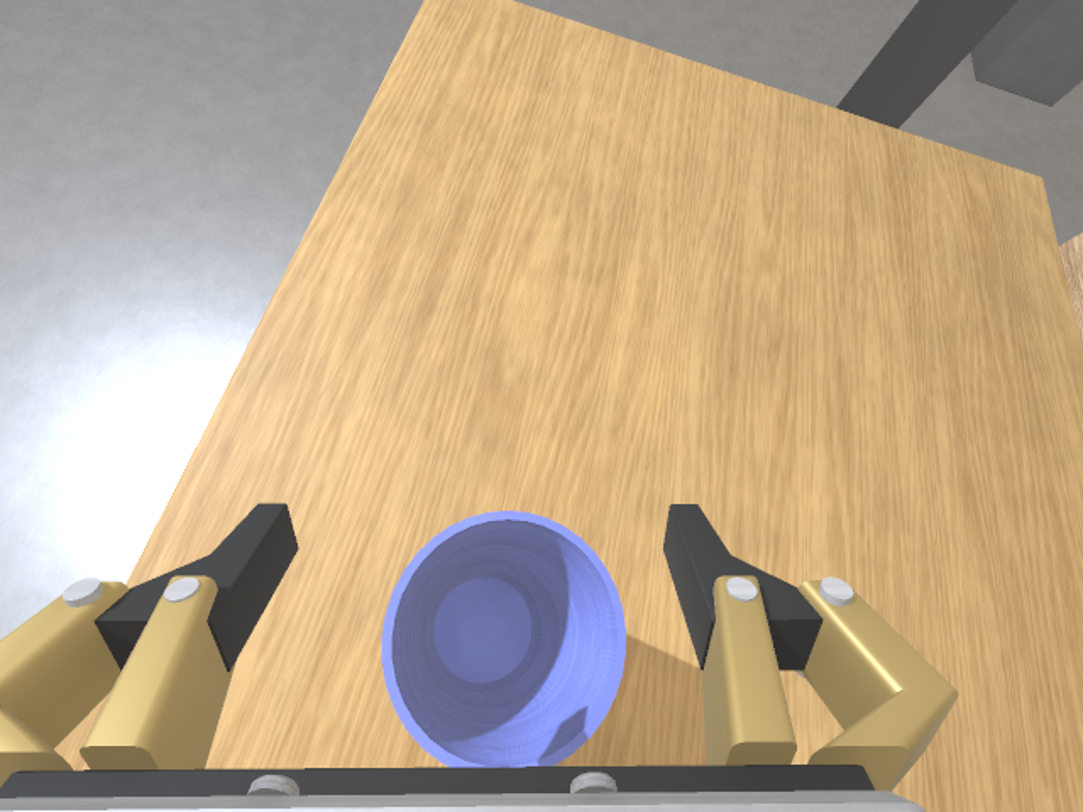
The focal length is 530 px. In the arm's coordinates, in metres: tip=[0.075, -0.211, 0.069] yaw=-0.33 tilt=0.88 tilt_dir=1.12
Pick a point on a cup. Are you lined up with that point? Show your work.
Cup: pixel (503, 643)
Going straight down, the gripper lands at: (457, 579)
Error right in the image: about 0.026 m
Error up in the image: about -0.028 m
Image right, in the arm's axes = (cos(yaw), sin(yaw)) = (cos(-0.33), sin(-0.33)) = (0.946, -0.324)
Image up, in the arm's axes = (-sin(yaw), cos(yaw)) = (0.324, 0.946)
Move = error right * image right + error up * image up = 0.026 * (0.946, -0.324) + (-0.028) * (0.324, 0.946) = (0.016, -0.035) m
Target = tip + move = (0.075, -0.211) + (0.016, -0.035) = (0.091, -0.246) m
Distance to move = sqrt(0.016^2 + (-0.035)^2) = 0.038 m
Lined up (within 0.02 m)? 0.038 >= 0.02, so no
